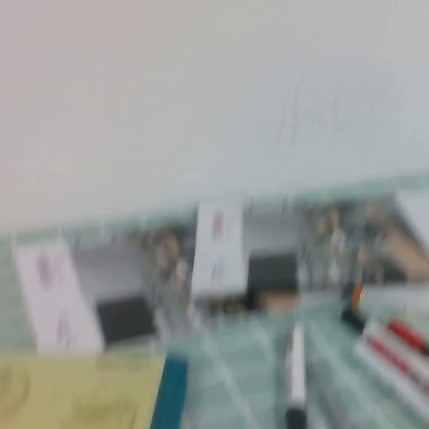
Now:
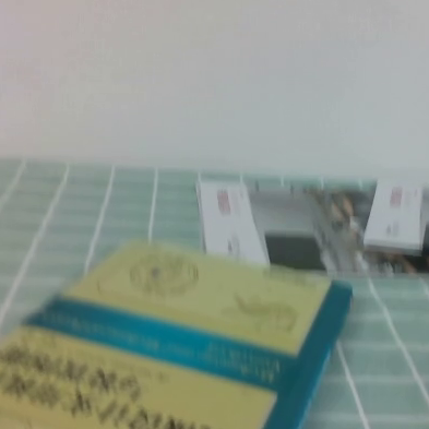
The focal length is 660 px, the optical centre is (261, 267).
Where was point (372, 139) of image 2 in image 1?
[184, 169]
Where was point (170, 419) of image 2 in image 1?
out of view
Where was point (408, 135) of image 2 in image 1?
[218, 160]
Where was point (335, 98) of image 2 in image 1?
[139, 139]
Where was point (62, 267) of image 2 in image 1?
out of view
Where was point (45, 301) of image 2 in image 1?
out of view
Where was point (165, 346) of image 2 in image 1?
out of view
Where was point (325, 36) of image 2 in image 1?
[114, 83]
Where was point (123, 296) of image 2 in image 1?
out of view
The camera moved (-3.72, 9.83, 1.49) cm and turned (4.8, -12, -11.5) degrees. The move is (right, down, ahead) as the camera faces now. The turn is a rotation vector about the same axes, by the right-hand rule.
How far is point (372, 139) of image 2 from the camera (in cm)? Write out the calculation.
In image 1: (184, 169)
Lens distortion: small
Without the rotation = (184, 169) rotated by (-4.8, 12, 11.5) degrees = (337, 225)
Disparity in y = 225 - 139 = 86 px
Pixels from centre = 225 - 267 = -42 px
Depth = (focal length · move down - pixels from centre · move ahead) / disparity = (660 · 9.83 - (-42) · 1.49) / 86 = (6487.8 - (-62.58)) / 86 = 6550.38 / 86 = 76.2 cm
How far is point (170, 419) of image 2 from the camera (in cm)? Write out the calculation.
In image 1: out of view, so can't triangulate
Depth ≈ 35.7 cm
